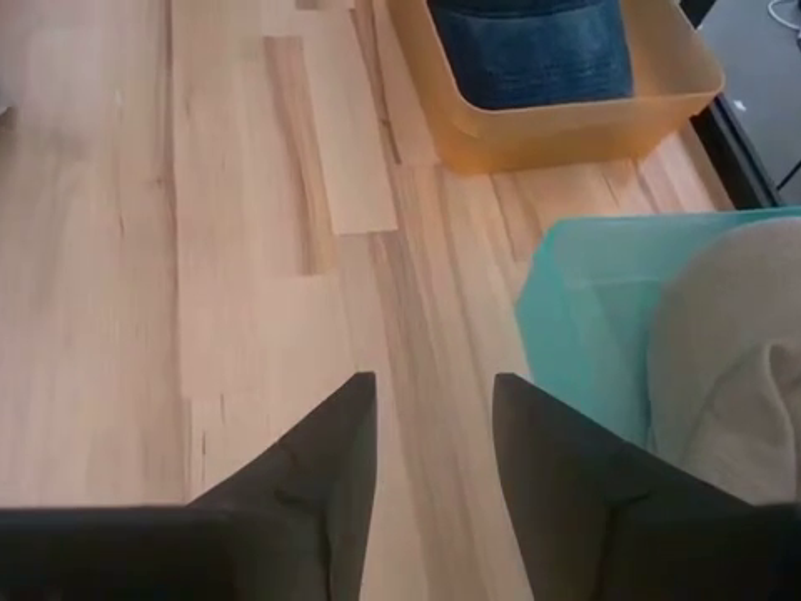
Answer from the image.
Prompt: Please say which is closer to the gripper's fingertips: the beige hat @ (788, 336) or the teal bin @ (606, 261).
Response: beige hat

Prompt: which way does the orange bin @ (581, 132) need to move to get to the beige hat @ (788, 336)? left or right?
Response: right

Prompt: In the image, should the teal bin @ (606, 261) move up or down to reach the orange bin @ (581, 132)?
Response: up

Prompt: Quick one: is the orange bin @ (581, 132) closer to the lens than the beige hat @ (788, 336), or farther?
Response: farther

